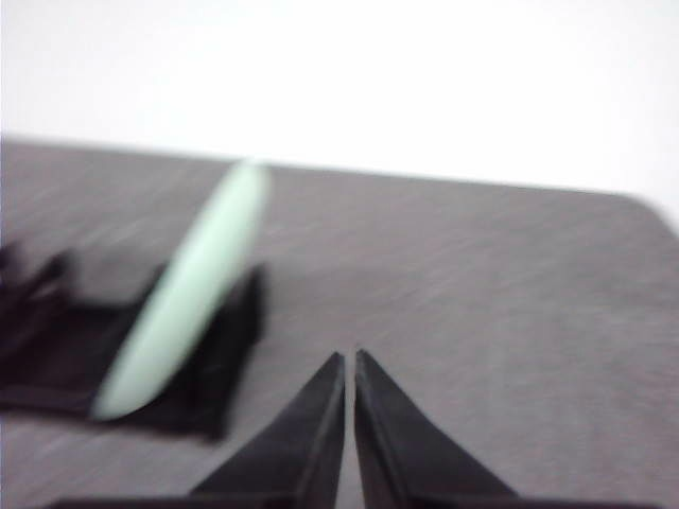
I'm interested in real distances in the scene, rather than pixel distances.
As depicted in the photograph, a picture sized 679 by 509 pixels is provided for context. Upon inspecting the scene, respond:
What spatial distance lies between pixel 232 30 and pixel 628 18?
0.518 metres

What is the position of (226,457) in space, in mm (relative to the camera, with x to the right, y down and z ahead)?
(-89, 148, 350)

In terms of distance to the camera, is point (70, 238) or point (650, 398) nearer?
point (650, 398)

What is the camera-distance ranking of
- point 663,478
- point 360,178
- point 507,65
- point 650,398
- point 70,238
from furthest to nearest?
1. point 360,178
2. point 507,65
3. point 70,238
4. point 650,398
5. point 663,478

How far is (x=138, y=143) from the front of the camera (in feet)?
2.510

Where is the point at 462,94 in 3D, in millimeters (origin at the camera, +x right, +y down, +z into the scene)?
(160, -223, 678)

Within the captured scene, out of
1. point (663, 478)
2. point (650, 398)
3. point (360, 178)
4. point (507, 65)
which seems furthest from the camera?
point (360, 178)

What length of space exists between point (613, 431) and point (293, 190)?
0.477 metres

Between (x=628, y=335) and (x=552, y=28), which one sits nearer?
(x=628, y=335)

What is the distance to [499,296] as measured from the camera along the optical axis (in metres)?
0.526

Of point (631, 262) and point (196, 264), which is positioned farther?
point (631, 262)

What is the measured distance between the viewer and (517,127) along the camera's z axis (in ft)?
2.279

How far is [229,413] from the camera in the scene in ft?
1.248

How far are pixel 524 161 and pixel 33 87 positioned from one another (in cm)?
74.9

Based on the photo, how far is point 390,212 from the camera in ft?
2.149

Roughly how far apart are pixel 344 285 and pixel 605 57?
0.465 m

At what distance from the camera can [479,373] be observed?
0.432 metres

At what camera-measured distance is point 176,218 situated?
605 millimetres

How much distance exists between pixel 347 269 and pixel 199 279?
11.42 inches

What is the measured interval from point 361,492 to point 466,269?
0.982 ft

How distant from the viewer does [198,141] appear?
2.484ft

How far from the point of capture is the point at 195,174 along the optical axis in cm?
70.1

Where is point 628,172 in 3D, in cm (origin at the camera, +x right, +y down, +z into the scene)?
(41.4, -12.0, 71.4)
